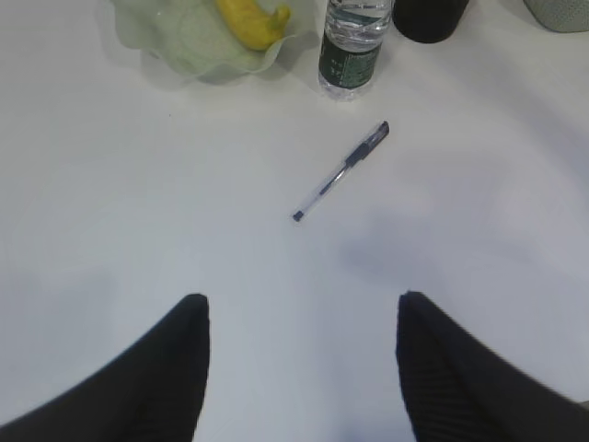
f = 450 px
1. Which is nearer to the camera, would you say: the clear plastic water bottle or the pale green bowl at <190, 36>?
The clear plastic water bottle.
